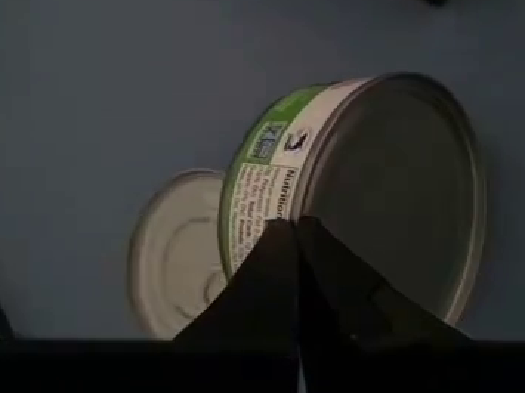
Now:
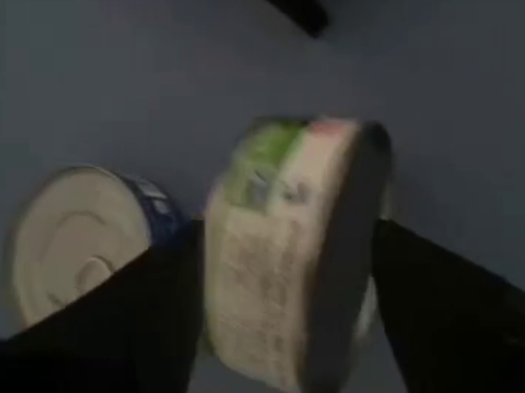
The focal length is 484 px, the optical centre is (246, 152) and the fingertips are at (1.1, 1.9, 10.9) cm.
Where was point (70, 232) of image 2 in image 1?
[188, 240]
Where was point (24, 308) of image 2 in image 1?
[151, 321]
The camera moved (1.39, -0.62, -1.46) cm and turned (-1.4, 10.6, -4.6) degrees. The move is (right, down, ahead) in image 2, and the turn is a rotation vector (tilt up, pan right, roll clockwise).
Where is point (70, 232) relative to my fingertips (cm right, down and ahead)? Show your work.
In image 1: (188, 240)
Lens distortion: small, but the shift is too small to rely on once the turn is undone
Depth ≈ 20.4 cm
Right of the camera = (x − centre x) × depth / focal length = (70 − 246) × 20.4 / 484 = -7.4 cm
Down from the camera = (y − centre y) × depth / focal length = (232 − 152) × 20.4 / 484 = 3.4 cm
From the fingertips = (right, down, depth) − fingertips = (-7.4, 3.4, 20.4) − (1.1, 1.9, 10.9) = (-8.5, 1.5, 9.5) cm
If I closed now, would that point be between the fingertips? no
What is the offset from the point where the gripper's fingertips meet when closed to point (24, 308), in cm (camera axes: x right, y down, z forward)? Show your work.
In image 1: (151, 321)
Lens distortion: small, but the shift is too small to rely on once the turn is undone
Depth ≈ 20.7 cm
Right of the camera = (x − centre x) × depth / focal length = (24 − 246) × 20.7 / 484 = -9.5 cm
Down from the camera = (y − centre y) × depth / focal length = (308 − 152) × 20.7 / 484 = 6.7 cm
From the fingertips = (right, down, depth) − fingertips = (-9.5, 6.7, 20.7) − (1.1, 1.9, 10.9) = (-10.6, 4.8, 9.8) cm
If I closed now, would that point be between the fingertips? no
